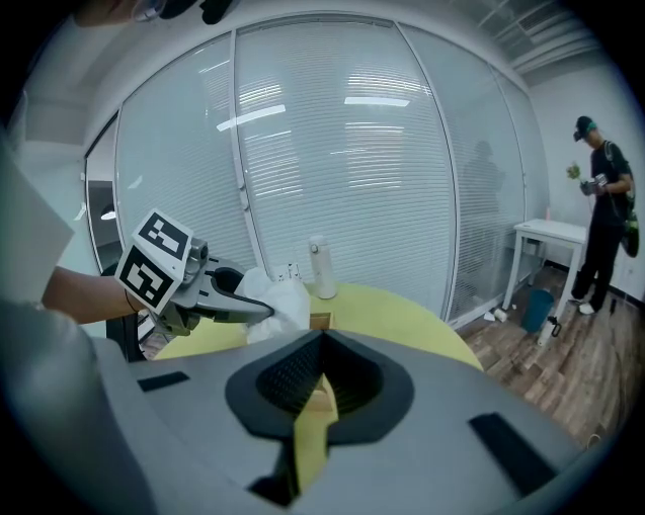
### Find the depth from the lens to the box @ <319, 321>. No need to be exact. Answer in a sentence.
The camera sees the box @ <319, 321> at a depth of 30 centimeters.

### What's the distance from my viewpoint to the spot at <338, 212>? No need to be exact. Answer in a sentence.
The z-distance from the camera to the spot at <338, 212> is 63 centimeters.

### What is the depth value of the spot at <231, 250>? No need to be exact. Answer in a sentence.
In camera coordinates, the spot at <231, 250> has a depth of 62 centimeters.

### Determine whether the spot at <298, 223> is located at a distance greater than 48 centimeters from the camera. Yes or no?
yes

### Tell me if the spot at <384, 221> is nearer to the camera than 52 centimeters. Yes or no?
no

